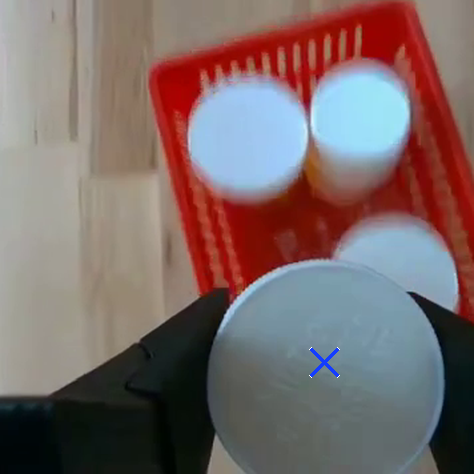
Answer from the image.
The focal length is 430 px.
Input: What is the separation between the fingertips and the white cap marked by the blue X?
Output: 33 millimeters
